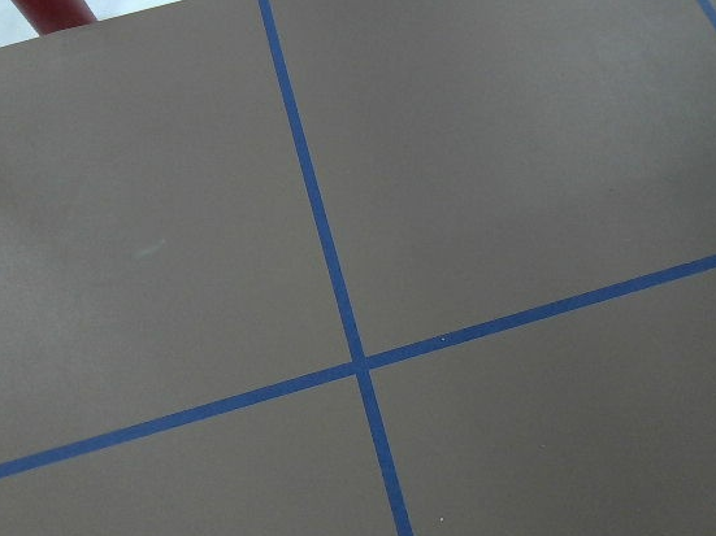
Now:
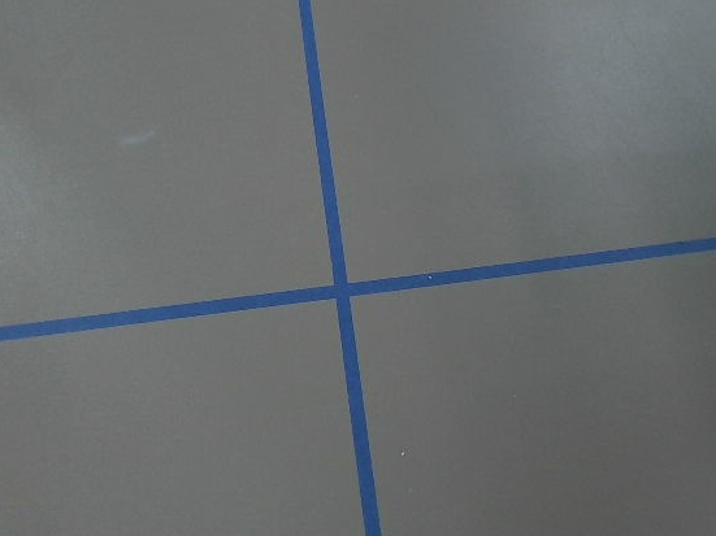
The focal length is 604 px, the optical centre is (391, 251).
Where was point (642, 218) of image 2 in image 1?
[644, 246]
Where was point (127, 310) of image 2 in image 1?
[163, 416]
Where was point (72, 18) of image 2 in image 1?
[76, 146]
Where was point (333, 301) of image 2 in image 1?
[353, 378]
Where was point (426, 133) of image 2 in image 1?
[419, 197]
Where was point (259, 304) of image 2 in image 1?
[284, 391]
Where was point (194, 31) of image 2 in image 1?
[188, 138]
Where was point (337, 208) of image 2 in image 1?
[344, 285]
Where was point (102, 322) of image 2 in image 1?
[141, 431]
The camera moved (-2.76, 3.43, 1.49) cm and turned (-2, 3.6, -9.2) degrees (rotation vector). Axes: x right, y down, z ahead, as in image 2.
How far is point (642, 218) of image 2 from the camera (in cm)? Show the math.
Same point in image 1: (644, 246)
Lens distortion: small
Without the rotation = (644, 246) rotated by (2, -3.6, 9.2) degrees = (600, 262)
Parallax in y = 262 - 218 = 44 px
Pixels from centre = 262 - 251 = 11 px
Depth = (focal length * move down - pixels from centre * move ahead) / parallax = (604 * 3.43 - 11 * 1.49) / 44 = (2071.72 - 16.39) / 44 = 2055.33 / 44 = 46.7 cm
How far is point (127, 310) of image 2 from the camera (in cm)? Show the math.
Same point in image 1: (163, 416)
Lens distortion: small
Without the rotation = (163, 416) rotated by (2, -3.6, 9.2) degrees = (98, 356)
Parallax in y = 356 - 310 = 46 px
Pixels from centre = 356 - 251 = 105 px
Depth = (focal length * move down - pixels from centre * move ahead) / parallax = (604 * 3.43 - 105 * 1.49) / 46 = (2071.72 - 156.45) / 46 = 1915.27 / 46 = 41.6 cm
